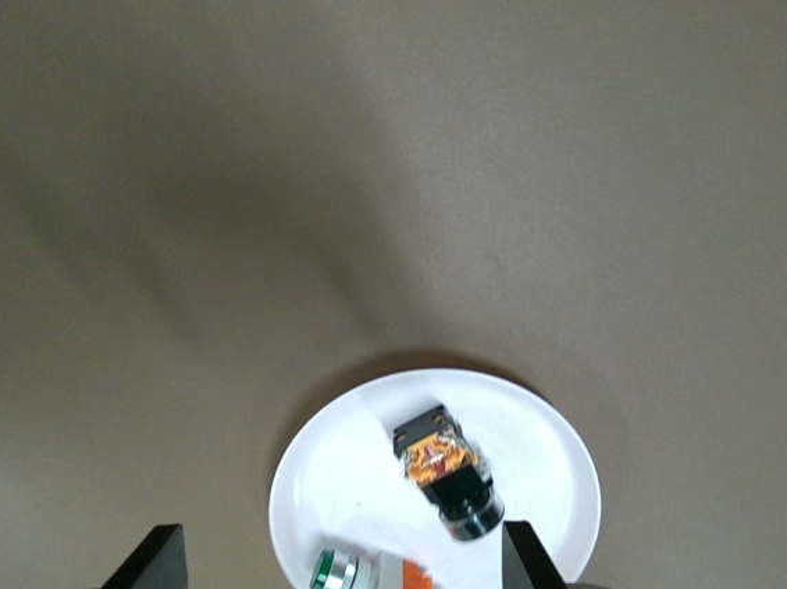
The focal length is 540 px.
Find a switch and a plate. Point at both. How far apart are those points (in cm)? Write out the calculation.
Switch: pixel (445, 470), depth ≈ 27.5 cm
Plate: pixel (335, 436), depth ≈ 29.7 cm
Difference in the image plane ≈ 5.9 cm
Depth difference = 29.7 - 27.5 = 2.2 cm
Distance = sqrt(difference in the image plane^2 + depth difference^2) = sqrt(5.9^2 + 2.2^2) = 6.3 cm
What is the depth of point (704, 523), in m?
0.321
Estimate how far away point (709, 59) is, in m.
0.244
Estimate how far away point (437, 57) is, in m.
0.246
